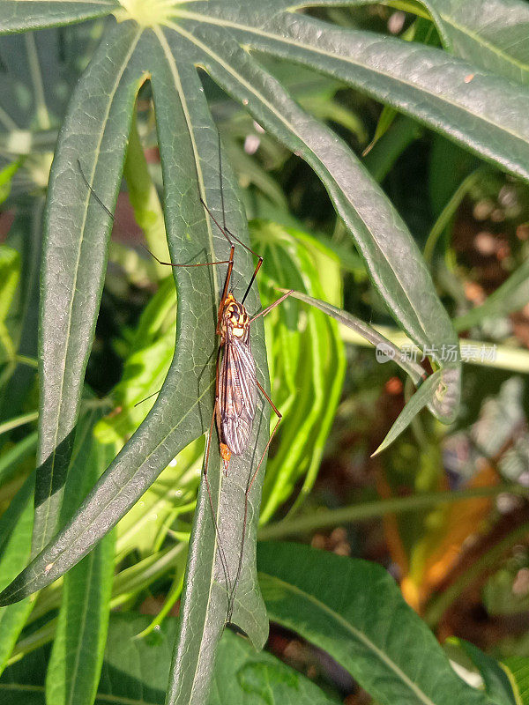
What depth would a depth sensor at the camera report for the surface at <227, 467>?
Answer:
13.3 centimetres
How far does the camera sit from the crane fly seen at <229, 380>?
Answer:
13.7 centimetres
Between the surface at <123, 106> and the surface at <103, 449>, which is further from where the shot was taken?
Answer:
the surface at <103, 449>
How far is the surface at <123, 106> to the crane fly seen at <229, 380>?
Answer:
4.2 centimetres
